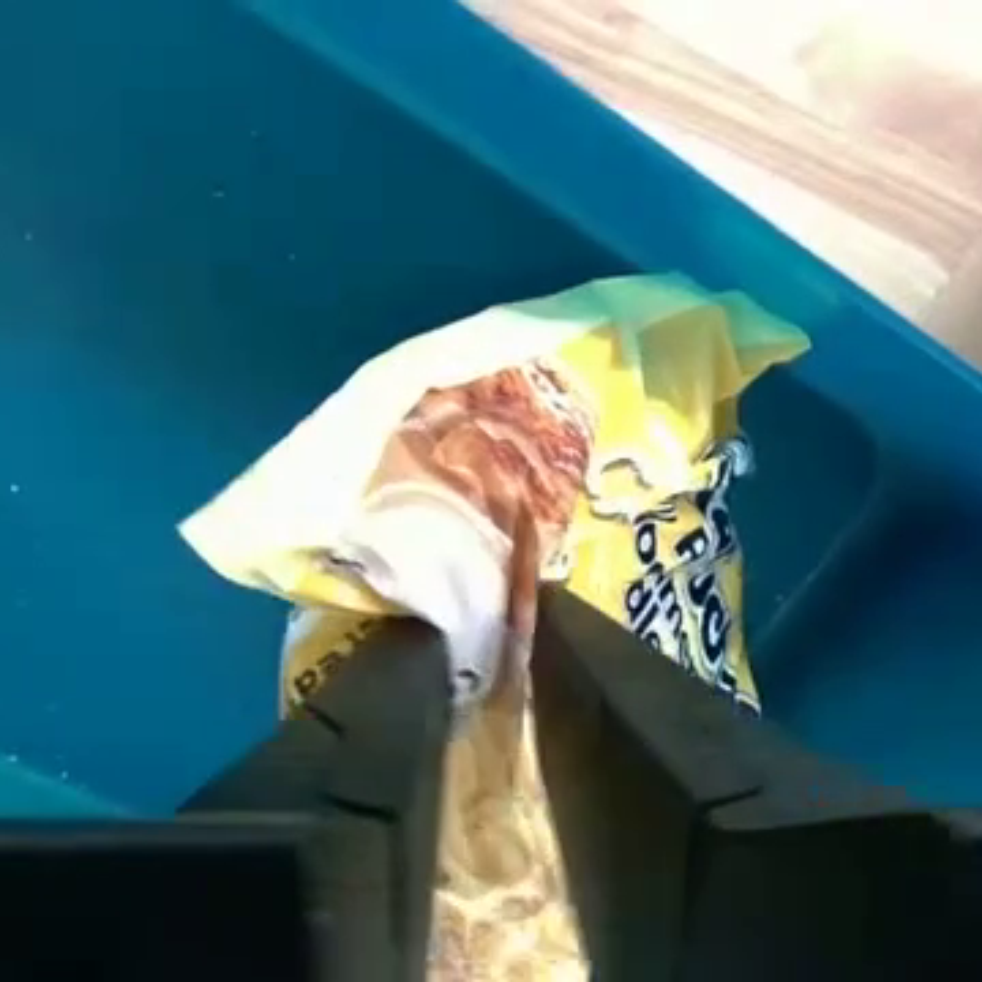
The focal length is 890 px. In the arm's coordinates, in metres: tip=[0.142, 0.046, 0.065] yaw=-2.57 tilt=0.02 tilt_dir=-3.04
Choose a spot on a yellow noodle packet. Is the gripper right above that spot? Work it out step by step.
Yellow noodle packet: at (525, 451)
Spot straight below the gripper: (507, 637)
Gap right in the image ~ 0.001 m
Gap up in the image ~ 0.023 m
Image right, in the arm's axes = (cos(yaw), sin(yaw)) = (cos(-2.57), sin(-2.57)) = (-0.841, -0.541)
Image up, in the arm's axes = (-sin(yaw), cos(yaw)) = (0.541, -0.841)
Move = gap right * image right + gap up * image up = 0.001 * (-0.841, -0.541) + 0.023 * (0.541, -0.841) = (0.012, -0.020) m
New position = tip + move = (0.142, 0.046) + (0.012, -0.020) = (0.154, 0.026) m
Distance to move = sqrt(0.012**2 + (-0.020)**2) = 0.023 m
Lined up (within 0.02 m)? 0.023 >= 0.02, so no
